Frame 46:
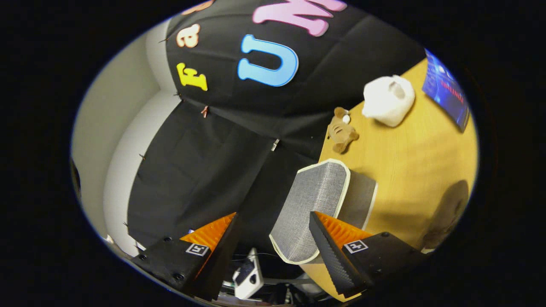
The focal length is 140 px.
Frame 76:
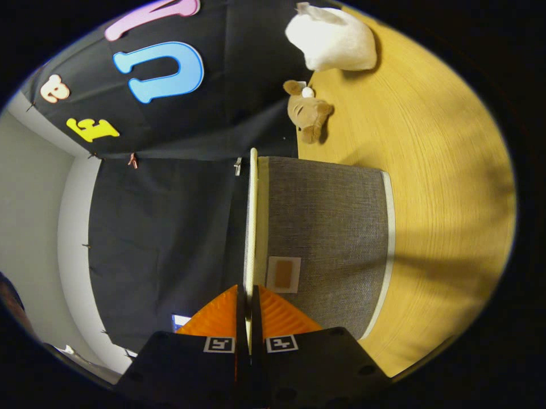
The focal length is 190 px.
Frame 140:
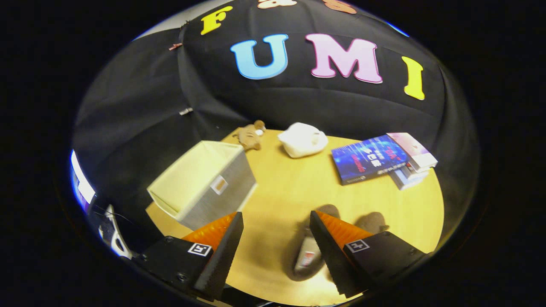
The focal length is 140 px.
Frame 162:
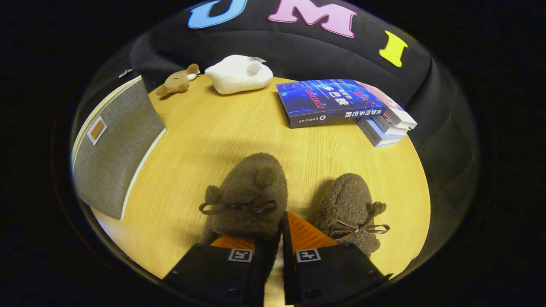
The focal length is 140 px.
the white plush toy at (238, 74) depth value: 290 mm.
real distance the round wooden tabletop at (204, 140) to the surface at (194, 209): 155 mm.
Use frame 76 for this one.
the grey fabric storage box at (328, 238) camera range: 172 mm.
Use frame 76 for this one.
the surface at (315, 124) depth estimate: 376 mm.
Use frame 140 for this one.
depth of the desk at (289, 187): 445 mm.
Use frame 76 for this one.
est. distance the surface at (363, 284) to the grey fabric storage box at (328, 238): 76 mm.
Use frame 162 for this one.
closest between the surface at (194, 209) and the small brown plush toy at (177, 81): The surface at (194, 209).
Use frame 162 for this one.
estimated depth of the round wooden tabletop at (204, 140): 254 mm.
